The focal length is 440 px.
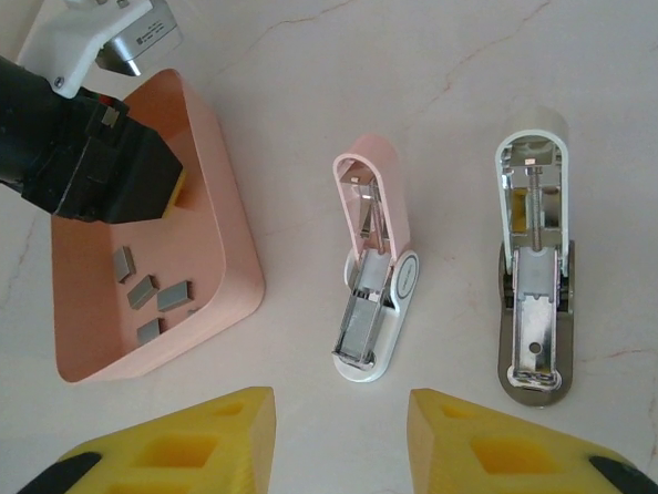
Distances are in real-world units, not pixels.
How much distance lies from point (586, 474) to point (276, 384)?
0.188 meters

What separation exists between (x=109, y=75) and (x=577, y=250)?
0.424 m

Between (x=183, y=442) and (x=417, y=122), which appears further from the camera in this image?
(x=417, y=122)

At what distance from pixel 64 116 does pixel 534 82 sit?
0.235 metres

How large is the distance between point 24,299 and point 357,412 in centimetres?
31.6

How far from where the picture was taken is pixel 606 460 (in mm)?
61

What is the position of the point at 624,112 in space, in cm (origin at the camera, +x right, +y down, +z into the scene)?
(13.2, -6.0, 19.1)

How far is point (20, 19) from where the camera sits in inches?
23.35

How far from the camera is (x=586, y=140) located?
19.5 cm

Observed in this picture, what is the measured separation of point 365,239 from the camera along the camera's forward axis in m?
0.201

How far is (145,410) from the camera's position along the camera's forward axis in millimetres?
266

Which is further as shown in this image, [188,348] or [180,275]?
[180,275]

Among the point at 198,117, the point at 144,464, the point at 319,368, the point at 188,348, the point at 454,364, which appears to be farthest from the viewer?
the point at 198,117

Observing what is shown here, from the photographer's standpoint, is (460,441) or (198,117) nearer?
(460,441)

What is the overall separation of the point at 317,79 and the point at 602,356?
8.87 inches

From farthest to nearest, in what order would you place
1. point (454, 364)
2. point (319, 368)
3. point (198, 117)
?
point (198, 117) → point (319, 368) → point (454, 364)

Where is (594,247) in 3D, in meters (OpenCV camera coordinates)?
(0.111, 0.000, 0.180)

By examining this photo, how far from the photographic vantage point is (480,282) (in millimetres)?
197

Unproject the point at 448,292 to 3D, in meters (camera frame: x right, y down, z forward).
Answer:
(0.056, 0.022, 0.202)

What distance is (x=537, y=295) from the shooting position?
16.6 cm

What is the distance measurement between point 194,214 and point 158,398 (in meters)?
0.120

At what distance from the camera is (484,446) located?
69 millimetres

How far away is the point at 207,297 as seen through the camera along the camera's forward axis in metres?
0.268
